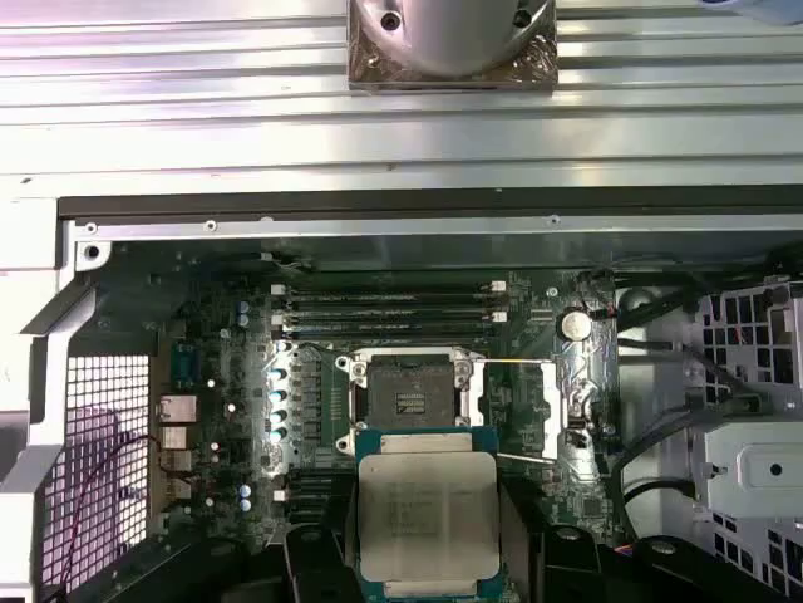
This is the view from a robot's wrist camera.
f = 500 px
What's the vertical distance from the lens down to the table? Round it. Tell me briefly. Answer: The camera is at 14 inches.
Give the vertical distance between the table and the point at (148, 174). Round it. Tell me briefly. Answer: Its height is 0 inches.
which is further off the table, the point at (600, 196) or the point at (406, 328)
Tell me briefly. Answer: It's the point at (600, 196).
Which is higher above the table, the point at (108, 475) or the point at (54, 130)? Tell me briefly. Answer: The point at (108, 475) is higher.
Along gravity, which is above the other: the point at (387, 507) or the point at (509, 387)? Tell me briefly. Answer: The point at (387, 507) is higher.
